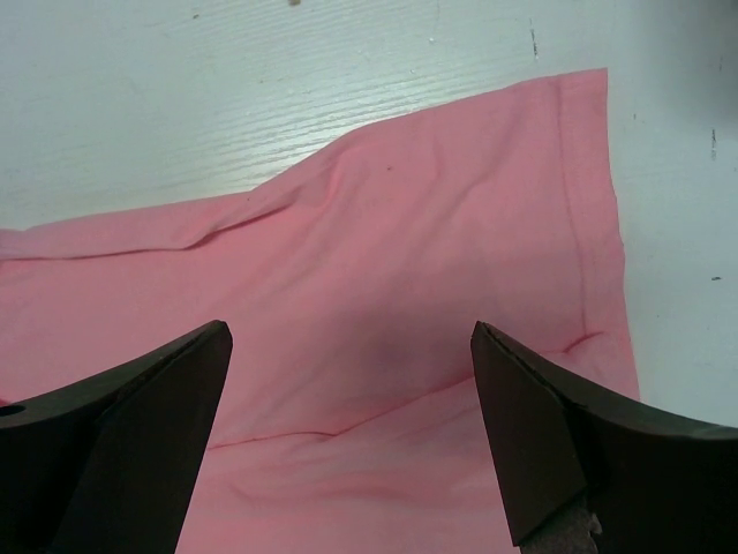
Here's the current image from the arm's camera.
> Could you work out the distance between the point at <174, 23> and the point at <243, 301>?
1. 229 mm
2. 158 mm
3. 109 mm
2. 158 mm
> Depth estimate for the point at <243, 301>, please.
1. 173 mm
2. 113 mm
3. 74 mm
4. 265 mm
4. 265 mm
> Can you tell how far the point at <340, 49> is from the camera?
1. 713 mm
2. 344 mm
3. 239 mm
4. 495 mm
3. 239 mm
